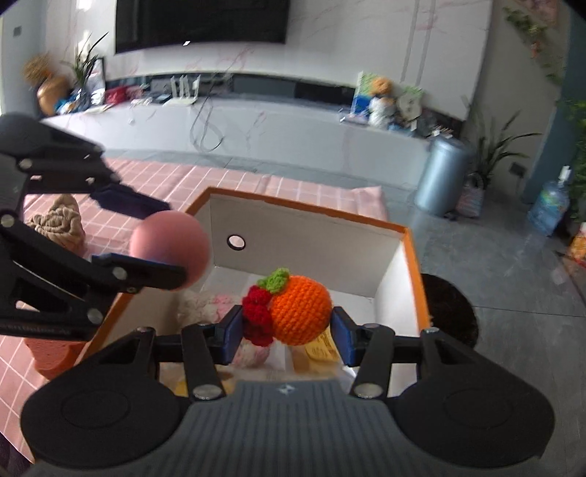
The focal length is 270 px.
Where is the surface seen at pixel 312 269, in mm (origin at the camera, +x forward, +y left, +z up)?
(318, -27, -26)

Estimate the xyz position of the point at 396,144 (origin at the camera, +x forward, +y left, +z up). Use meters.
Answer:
(1.330, -0.580, 0.558)

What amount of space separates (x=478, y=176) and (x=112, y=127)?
7.583 ft

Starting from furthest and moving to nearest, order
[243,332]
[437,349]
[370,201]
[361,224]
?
[370,201] > [361,224] > [243,332] > [437,349]

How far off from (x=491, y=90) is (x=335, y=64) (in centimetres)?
103.0

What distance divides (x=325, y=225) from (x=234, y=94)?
62.94 inches

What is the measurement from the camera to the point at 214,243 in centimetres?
32.0

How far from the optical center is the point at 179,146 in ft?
4.951

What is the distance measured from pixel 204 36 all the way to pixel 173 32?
22.3 centimetres

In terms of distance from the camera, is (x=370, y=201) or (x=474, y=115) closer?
(x=370, y=201)

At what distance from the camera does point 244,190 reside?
49.4 centimetres

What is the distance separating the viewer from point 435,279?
617mm

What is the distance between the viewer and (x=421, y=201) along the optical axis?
4.493ft

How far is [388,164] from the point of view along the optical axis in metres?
1.417

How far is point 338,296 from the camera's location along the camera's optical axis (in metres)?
0.328

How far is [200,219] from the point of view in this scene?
0.877 ft

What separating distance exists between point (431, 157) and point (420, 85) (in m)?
0.496

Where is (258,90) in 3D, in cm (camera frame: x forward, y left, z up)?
(148.5, 19.2, 96.3)

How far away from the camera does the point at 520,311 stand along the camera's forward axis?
87.3 centimetres

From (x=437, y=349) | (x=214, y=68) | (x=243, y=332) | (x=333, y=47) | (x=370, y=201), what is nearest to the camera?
(x=437, y=349)

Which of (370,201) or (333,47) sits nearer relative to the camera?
(370,201)

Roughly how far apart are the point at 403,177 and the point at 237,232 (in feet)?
4.597

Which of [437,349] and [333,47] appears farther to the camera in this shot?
[333,47]
